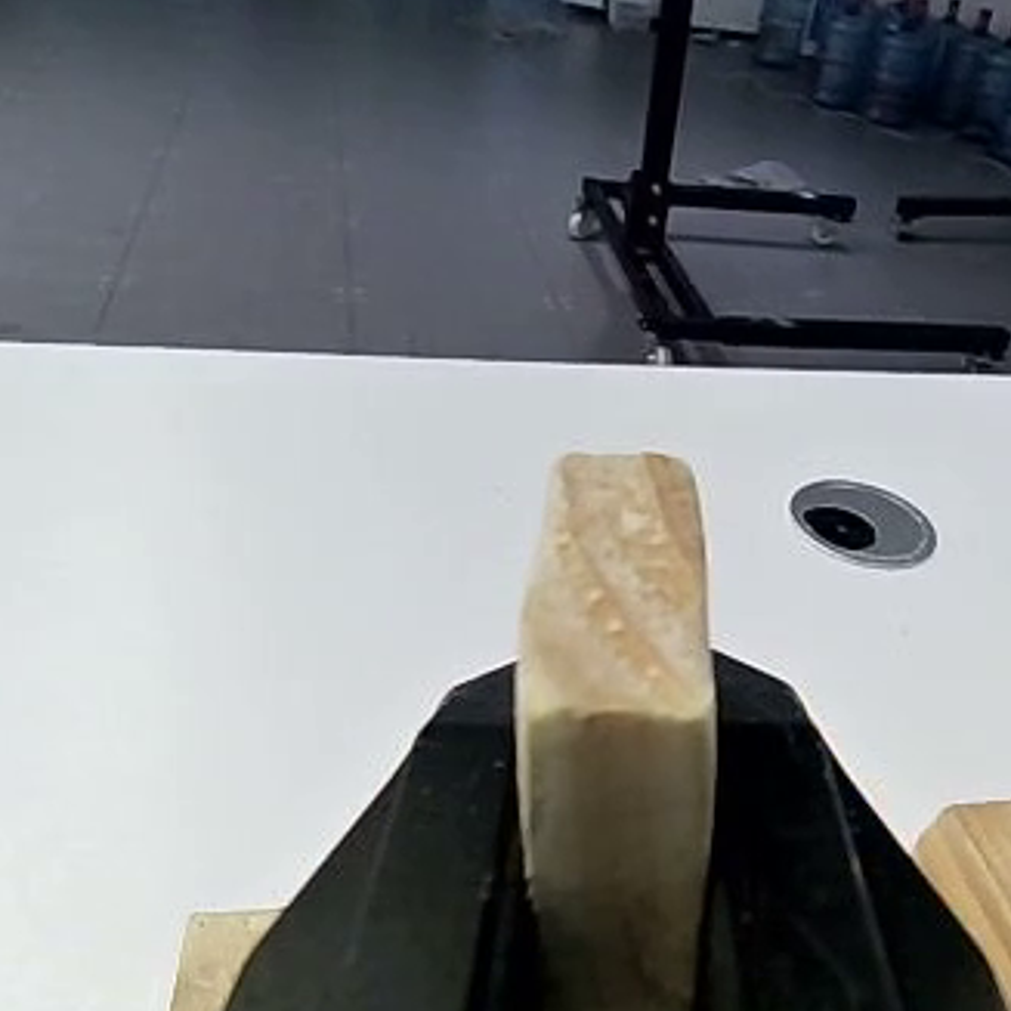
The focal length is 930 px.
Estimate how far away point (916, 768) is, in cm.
28.0
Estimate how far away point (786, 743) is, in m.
0.07
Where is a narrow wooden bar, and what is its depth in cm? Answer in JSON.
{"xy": [616, 595], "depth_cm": 7.0}
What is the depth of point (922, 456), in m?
0.43
